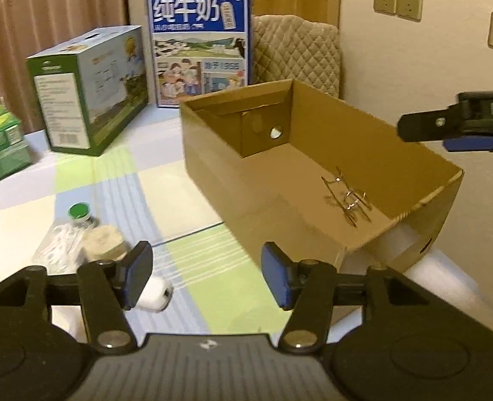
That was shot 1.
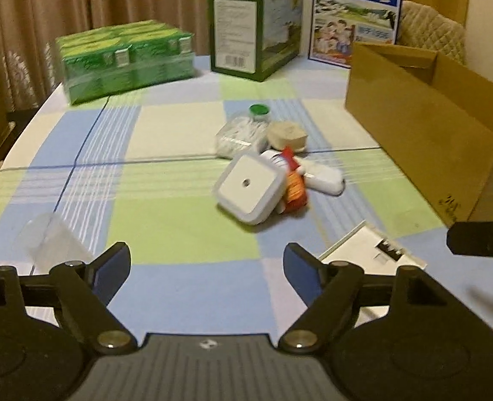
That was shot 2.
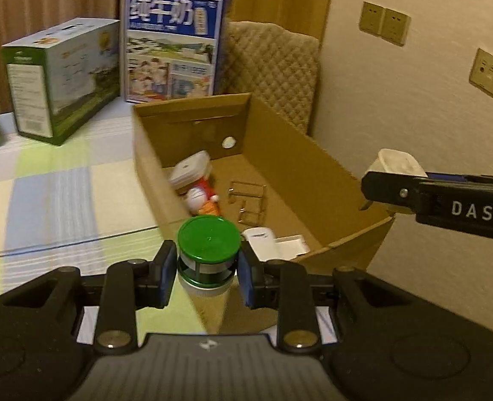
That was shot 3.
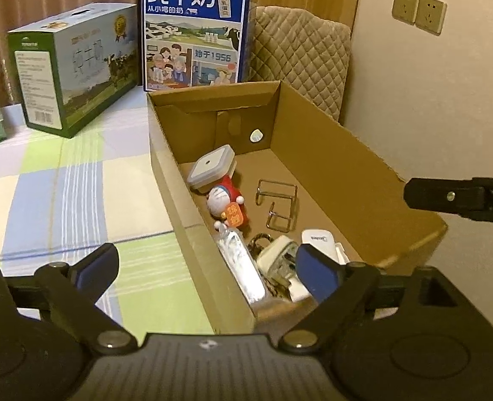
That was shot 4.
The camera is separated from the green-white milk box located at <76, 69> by 46.3 centimetres.
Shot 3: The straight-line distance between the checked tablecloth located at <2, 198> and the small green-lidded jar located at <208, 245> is 46.8 centimetres.
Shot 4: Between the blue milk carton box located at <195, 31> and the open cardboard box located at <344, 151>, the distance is 39.5 centimetres.
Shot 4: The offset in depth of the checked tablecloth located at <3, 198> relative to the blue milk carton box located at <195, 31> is -18.6 centimetres.
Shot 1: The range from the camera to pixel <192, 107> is 45.4 centimetres.
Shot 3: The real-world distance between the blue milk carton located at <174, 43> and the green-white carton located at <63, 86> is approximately 25.6 centimetres.
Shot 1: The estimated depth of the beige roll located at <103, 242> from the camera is 34.3 centimetres.
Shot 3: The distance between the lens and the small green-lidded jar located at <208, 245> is 14.0 centimetres.
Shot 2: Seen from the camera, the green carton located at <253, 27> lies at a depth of 55.8 centimetres.
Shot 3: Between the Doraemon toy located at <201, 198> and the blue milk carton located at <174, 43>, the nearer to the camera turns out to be the Doraemon toy.
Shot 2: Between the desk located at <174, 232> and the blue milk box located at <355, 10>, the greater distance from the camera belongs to the blue milk box.
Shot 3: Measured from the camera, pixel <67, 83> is 51.3 centimetres away.
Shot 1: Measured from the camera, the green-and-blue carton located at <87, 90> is 47.8 centimetres away.
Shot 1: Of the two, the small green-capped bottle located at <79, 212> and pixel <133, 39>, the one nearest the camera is the small green-capped bottle located at <79, 212>.
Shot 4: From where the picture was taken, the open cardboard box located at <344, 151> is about 38.5 centimetres away.
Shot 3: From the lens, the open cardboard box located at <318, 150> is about 42.6 centimetres away.
